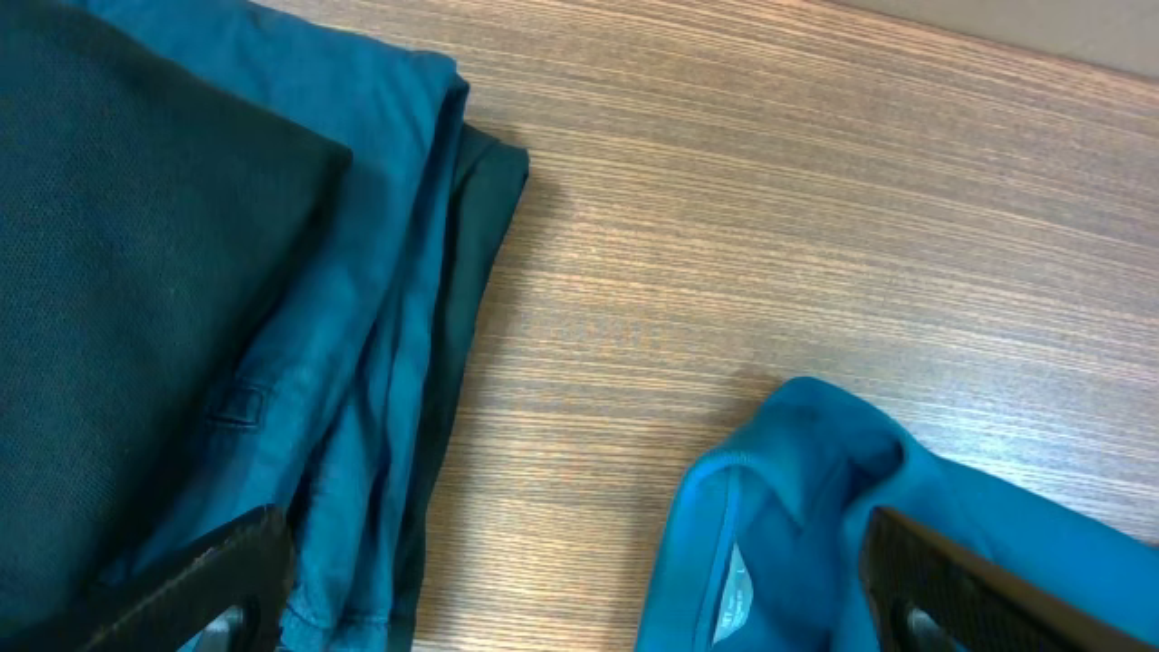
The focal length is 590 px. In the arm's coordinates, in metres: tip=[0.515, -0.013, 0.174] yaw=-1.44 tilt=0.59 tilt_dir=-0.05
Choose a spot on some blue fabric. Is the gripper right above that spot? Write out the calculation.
Blue fabric: pixel (815, 464)
Where the gripper would land: (530, 445)
Gap right in the picture ~ 0.124 m
Gap up in the picture ~ -0.005 m
Picture right, in the arm's axes = (cos(yaw), sin(yaw)) = (cos(-1.44), sin(-1.44)) = (0.130, -0.991)
Picture up, in the arm's axes = (-sin(yaw), cos(yaw)) = (0.991, 0.130)
Move = gap right * picture right + gap up * picture up = 0.124 * (0.130, -0.991) + (-0.005) * (0.991, 0.130) = (0.011, -0.124) m
Target = tip + move = (0.515, -0.013) + (0.011, -0.124) = (0.526, -0.137) m
Distance to move = sqrt(0.011**2 + (-0.124)**2) = 0.124 m
Lined up (within 0.02 m)? 0.124 >= 0.02, so no
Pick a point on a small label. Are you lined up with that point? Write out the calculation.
Small label: pixel (737, 582)
Where the gripper would land: (530, 445)
Gap right in the picture ~ 0.097 m
Gap up in the picture ~ -0.061 m
Picture right, in the arm's axes = (cos(yaw), sin(yaw)) = (cos(-1.44), sin(-1.44)) = (0.130, -0.991)
Picture up, in the arm's axes = (-sin(yaw), cos(yaw)) = (0.991, 0.130)
Move = gap right * picture right + gap up * picture up = 0.097 * (0.130, -0.991) + (-0.061) * (0.991, 0.130) = (-0.048, -0.104) m
Target = tip + move = (0.515, -0.013) + (-0.048, -0.104) = (0.467, -0.117) m
Distance to move = sqrt((-0.048)**2 + (-0.104)**2) = 0.115 m
Lined up (within 0.02 m)? 0.115 >= 0.02, so no
